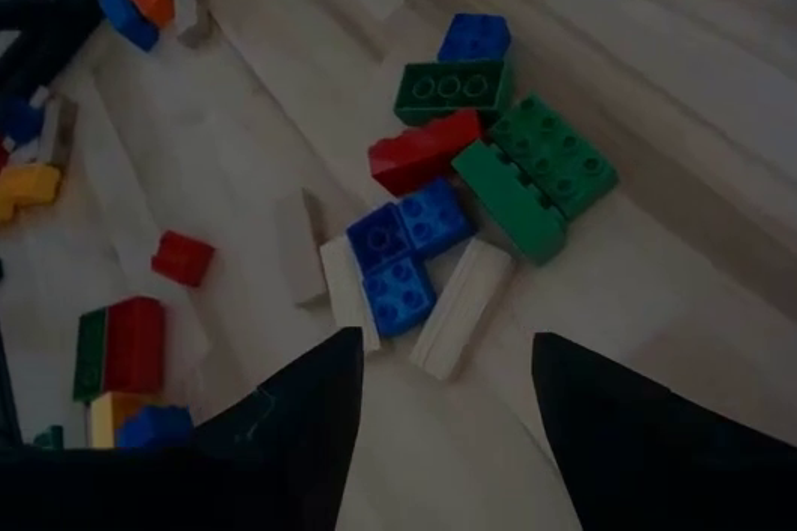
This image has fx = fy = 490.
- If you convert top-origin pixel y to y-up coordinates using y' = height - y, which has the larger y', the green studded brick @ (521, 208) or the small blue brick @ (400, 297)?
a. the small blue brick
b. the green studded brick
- b. the green studded brick
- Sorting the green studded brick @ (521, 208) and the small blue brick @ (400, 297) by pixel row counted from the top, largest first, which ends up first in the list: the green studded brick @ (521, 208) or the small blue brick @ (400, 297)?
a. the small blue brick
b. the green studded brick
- a. the small blue brick
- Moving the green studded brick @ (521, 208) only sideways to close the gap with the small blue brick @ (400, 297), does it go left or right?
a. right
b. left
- b. left
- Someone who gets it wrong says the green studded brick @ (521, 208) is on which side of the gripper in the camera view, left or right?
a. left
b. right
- a. left
